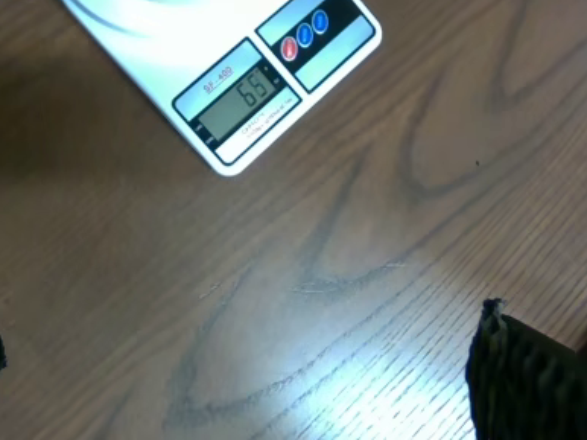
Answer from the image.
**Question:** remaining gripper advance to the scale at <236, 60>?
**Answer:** 25 centimetres

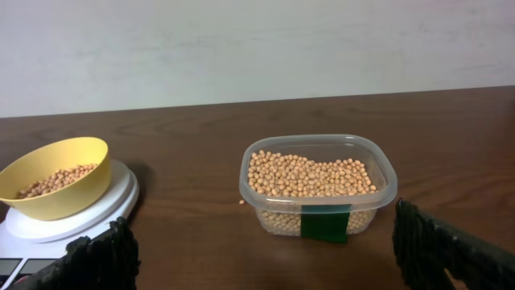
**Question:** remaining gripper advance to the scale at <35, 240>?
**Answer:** 14 centimetres

